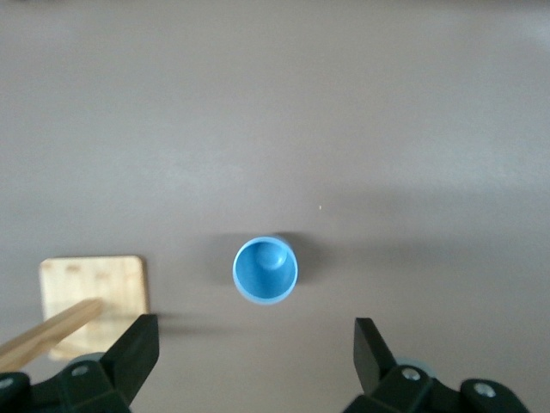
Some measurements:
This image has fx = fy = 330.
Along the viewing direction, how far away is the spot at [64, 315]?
About 44.2 cm from the camera.
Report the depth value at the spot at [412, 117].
Depth: 47.8 cm.
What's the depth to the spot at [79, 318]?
Roughly 44.7 cm from the viewpoint.
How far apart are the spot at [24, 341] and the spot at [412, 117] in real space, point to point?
Best guess: 56.4 cm.
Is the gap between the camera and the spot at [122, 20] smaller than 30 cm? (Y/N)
N
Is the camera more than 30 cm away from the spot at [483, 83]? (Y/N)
Y
